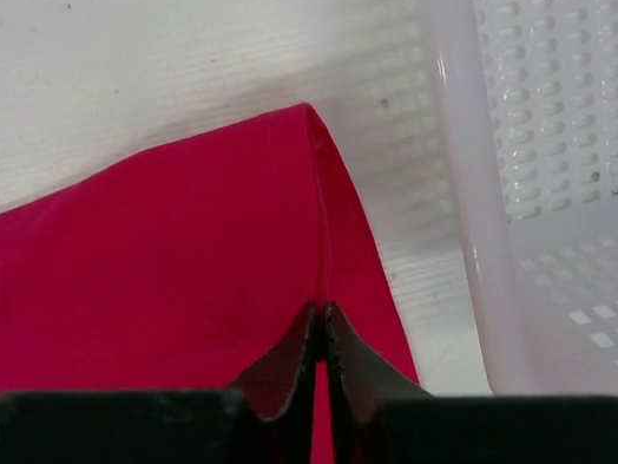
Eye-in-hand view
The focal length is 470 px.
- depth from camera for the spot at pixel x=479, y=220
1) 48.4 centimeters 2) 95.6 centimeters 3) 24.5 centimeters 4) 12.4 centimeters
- 4)
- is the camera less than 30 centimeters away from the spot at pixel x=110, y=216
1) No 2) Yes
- 2)
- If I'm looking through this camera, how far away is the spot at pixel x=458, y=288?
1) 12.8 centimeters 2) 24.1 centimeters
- 2)
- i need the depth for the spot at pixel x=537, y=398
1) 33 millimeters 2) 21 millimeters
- 1)
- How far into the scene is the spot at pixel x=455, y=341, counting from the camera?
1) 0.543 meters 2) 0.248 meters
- 2)
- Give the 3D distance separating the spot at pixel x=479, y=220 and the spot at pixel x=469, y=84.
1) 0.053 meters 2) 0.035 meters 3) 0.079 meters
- 2)
